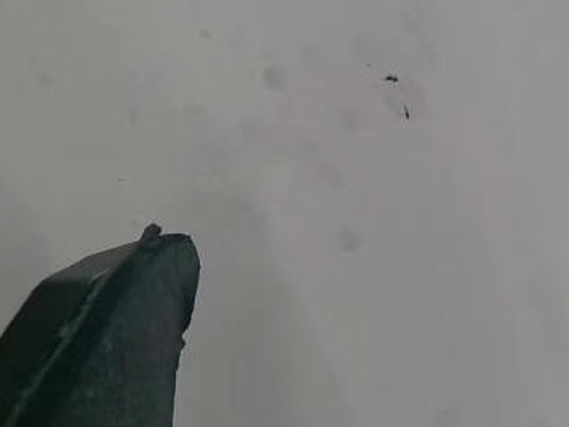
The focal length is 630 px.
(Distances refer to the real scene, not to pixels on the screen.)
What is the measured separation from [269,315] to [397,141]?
6.8cm

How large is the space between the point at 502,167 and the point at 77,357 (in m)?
0.169

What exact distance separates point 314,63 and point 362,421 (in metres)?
0.098

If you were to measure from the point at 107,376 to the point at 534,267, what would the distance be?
162 mm

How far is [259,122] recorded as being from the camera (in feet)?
0.544

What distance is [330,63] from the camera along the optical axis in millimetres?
181

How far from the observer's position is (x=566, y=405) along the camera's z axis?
0.190 m

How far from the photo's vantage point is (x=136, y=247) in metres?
0.088

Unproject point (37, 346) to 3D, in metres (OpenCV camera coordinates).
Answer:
(-0.024, 0.013, 0.067)

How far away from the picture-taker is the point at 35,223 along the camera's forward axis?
13.4 centimetres

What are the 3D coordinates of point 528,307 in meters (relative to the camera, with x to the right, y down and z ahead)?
(0.078, 0.030, 0.193)

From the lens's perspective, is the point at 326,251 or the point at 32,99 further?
the point at 326,251

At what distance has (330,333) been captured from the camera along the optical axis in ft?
0.518

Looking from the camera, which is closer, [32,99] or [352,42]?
[32,99]

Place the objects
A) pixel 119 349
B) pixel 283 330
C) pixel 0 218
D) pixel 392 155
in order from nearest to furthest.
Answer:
pixel 119 349, pixel 0 218, pixel 283 330, pixel 392 155

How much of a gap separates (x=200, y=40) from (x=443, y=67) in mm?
84

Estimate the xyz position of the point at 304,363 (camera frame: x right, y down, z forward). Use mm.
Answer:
(5, 36, 152)

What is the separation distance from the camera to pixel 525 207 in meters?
0.204

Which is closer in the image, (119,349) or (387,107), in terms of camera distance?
(119,349)

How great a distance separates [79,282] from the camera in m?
0.077

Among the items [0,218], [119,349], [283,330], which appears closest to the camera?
[119,349]

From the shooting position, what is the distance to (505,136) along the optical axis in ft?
0.684

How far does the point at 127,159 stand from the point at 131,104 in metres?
0.014
